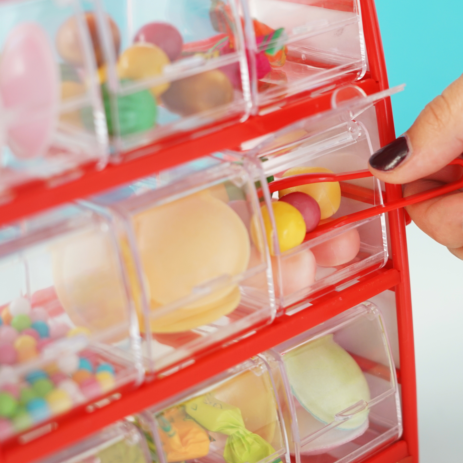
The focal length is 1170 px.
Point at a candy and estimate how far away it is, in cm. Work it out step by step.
Location: (191, 256)
Endpoints: (183, 330), (198, 193)
Size in the image = sqrt((198 - 183)^2 + (330 - 193)^2) = 138 px
Actual size: about 4.0 cm
Distance from the camera = focal length * actual size / size in the image = 1170 * 4.0 / 138 = 33.9 cm
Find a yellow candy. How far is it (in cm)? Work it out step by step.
Location: (317, 190)
Endpoints: (286, 170), (339, 205)
Size in the image = sqrt((339 - 286)^2 + (205 - 170)^2) = 64 px
Actual size: about 2.2 cm
Distance from the camera = focal length * actual size / size in the image = 1170 * 2.2 / 64 = 40.2 cm
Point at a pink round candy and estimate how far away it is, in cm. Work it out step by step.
Location: (338, 249)
Endpoints: (316, 259), (359, 238)
Size in the image = sqrt((359 - 316)^2 + (259 - 238)^2) = 48 px
Actual size: about 1.6 cm
Distance from the camera = focal length * actual size / size in the image = 1170 * 1.6 / 48 = 39.0 cm
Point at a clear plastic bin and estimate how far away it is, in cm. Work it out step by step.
Location: (193, 255)
Endpoints: (191, 162), (193, 352)
Size in the image = sqrt((193 - 191)^2 + (352 - 162)^2) = 190 px
Actual size: about 5.6 cm
Distance from the camera = focal length * actual size / size in the image = 1170 * 5.6 / 190 = 34.5 cm
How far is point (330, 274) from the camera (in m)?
0.390
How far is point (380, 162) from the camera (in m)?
0.387
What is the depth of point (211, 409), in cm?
37.1
